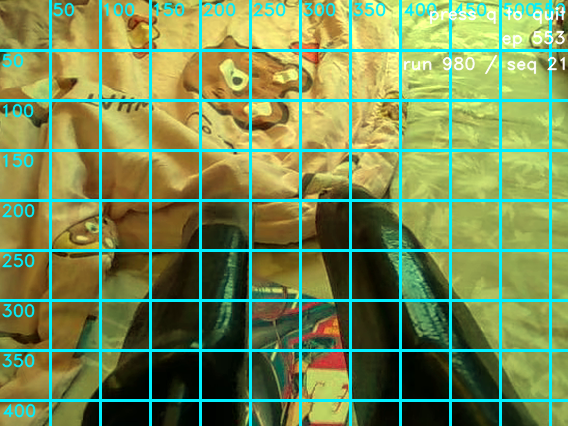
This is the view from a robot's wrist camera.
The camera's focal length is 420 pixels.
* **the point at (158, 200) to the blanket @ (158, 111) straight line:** 9.6 cm
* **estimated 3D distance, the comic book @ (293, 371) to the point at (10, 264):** 25.4 cm
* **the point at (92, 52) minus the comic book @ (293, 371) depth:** 27.9 cm
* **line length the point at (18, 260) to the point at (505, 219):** 50.7 cm
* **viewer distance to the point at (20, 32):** 65.1 cm
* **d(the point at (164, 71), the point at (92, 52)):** 12.3 cm
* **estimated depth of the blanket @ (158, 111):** 42.1 cm
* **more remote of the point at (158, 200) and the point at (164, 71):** the point at (164, 71)
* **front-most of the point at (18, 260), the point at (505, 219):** the point at (18, 260)
